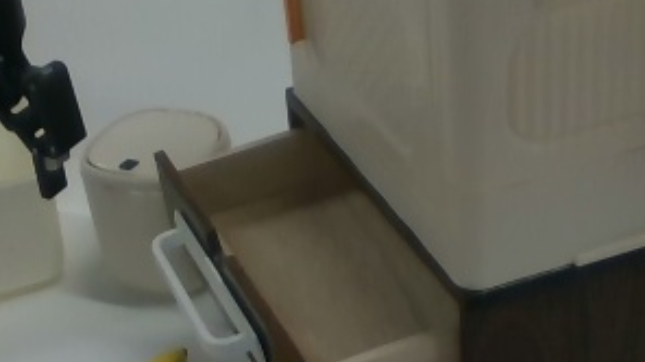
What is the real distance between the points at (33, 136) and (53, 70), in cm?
5.2
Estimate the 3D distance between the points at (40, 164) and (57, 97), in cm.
5.4
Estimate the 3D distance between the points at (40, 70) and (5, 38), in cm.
3.1
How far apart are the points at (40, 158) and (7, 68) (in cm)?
6.6
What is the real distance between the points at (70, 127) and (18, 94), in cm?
4.3
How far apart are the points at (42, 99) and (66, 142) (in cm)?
3.8
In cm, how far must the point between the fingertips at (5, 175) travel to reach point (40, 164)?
5.9
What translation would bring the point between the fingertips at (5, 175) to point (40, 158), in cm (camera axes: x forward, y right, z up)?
-5.7, 3.2, 0.9
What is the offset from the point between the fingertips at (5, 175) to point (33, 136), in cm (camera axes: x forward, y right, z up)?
-6.4, 2.9, 2.3
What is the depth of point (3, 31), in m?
0.855
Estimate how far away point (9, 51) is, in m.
0.864
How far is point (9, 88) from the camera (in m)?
0.874
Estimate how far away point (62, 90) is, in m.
0.869
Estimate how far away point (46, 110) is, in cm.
86.2
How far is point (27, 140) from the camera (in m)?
0.893
